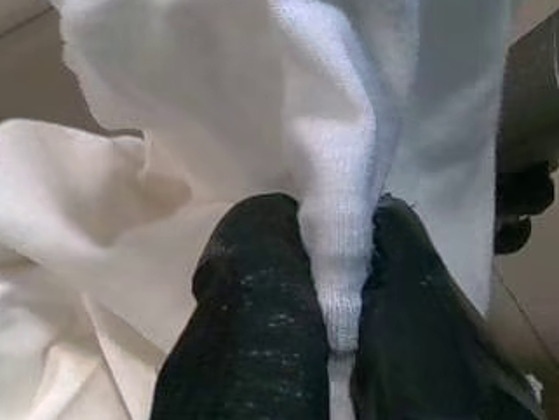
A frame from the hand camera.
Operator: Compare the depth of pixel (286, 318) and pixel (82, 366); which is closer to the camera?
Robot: Pixel (286, 318).
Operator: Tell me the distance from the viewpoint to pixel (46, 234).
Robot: 6.9 in.
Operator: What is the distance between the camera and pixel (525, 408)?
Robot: 2.5 in.
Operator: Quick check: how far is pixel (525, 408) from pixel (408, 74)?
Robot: 1.4 in.
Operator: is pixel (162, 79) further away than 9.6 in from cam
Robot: Nope.
